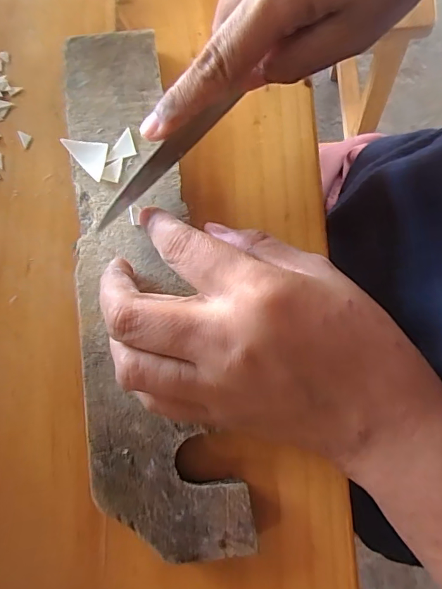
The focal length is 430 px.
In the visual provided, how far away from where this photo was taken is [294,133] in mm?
239

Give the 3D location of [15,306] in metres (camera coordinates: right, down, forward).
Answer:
(-0.105, 0.006, 0.220)

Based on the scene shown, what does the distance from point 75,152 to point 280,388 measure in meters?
0.156

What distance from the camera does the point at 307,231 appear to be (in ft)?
0.744

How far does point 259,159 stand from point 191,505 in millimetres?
176

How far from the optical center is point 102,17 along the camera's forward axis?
0.257 m

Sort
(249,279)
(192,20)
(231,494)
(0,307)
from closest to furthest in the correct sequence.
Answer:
(249,279) → (231,494) → (0,307) → (192,20)

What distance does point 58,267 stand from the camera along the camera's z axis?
0.221 meters

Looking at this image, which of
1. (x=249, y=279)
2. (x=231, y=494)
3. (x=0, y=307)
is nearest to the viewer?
(x=249, y=279)

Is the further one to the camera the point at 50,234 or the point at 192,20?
the point at 192,20

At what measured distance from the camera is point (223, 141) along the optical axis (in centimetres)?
23.8

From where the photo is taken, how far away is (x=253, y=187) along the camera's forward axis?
0.235 meters

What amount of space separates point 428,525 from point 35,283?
0.208 meters

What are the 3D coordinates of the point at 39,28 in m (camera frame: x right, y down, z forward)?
(-0.107, -0.156, 0.254)

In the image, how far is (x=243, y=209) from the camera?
0.763 ft

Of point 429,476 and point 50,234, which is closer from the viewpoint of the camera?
point 429,476

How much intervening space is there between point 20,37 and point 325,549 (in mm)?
317

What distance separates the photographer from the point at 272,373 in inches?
6.27

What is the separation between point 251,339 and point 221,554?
0.098 meters

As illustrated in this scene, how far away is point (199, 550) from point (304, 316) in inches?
4.37

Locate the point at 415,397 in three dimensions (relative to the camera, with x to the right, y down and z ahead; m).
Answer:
(0.074, 0.039, 0.166)

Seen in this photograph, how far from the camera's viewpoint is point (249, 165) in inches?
9.32

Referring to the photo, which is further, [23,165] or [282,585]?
[23,165]
